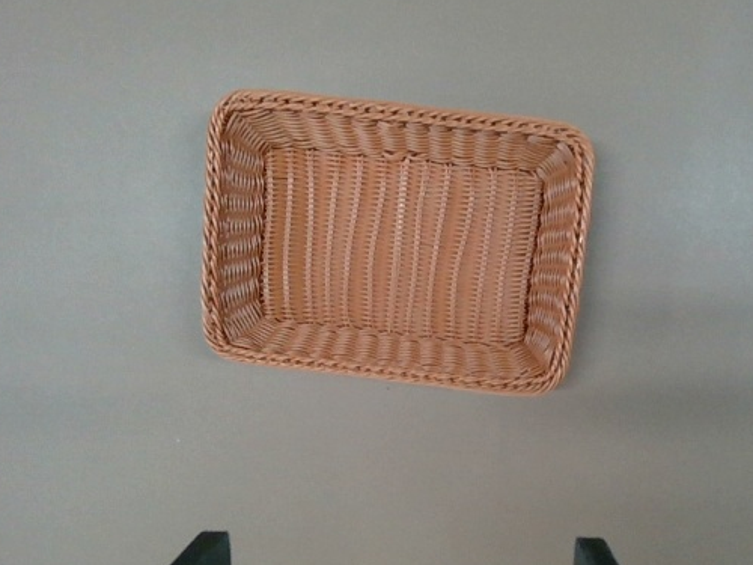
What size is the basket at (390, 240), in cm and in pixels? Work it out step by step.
Real size ≈ 34.4 cm
Edges: (206, 221), (582, 262)
Size in pixels = √((582 - 206)² + (262 - 221)²) = 378 px
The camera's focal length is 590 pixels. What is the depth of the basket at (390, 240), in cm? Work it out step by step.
Depth = focal length · real size / size in pixels = 590 · 34.4 / 378 = 53.7 cm
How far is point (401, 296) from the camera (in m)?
0.591
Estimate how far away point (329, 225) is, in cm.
58.1
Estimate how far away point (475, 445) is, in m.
0.611
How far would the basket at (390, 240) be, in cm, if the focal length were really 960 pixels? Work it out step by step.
Depth = focal length · real size / size in pixels = 960 · 34.4 / 378 = 87.4 cm
